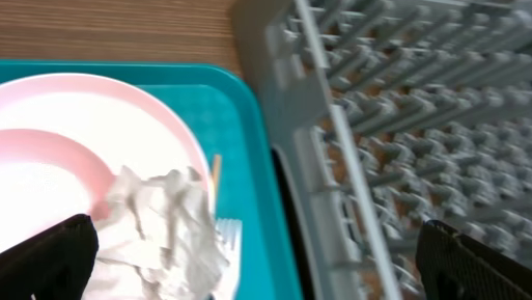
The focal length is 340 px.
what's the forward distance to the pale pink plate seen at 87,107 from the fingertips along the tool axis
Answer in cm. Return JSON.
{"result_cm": 15.1}

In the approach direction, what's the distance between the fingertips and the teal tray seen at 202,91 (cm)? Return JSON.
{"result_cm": 21.3}

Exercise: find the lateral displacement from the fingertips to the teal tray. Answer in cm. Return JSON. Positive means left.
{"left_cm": 5.0}

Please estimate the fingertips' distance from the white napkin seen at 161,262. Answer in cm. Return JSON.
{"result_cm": 10.1}

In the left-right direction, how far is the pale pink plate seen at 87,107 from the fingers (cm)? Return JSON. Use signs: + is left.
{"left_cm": 12.4}

